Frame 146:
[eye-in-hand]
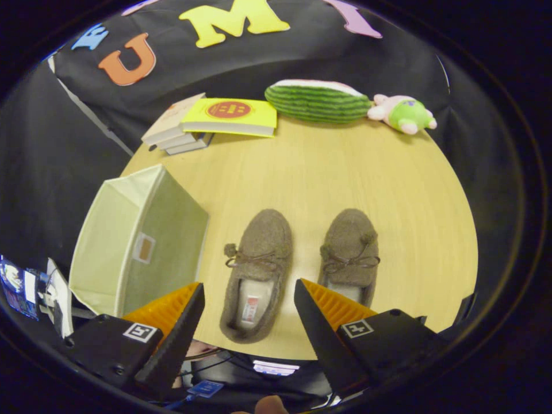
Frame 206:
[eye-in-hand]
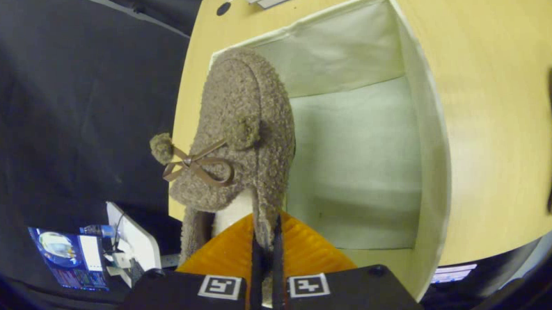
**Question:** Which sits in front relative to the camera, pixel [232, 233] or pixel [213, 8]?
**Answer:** pixel [232, 233]

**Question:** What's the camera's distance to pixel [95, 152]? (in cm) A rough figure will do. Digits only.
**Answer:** 79

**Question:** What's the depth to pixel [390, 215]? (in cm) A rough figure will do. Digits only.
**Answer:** 26

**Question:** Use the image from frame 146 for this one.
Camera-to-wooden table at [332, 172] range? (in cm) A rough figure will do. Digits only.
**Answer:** 39

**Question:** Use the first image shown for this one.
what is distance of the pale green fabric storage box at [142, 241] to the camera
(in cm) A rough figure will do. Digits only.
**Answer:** 20

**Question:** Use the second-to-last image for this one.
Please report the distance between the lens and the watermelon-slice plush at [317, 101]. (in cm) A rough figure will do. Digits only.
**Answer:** 40

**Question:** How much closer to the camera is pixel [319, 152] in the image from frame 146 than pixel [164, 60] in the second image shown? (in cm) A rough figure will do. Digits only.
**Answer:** 48

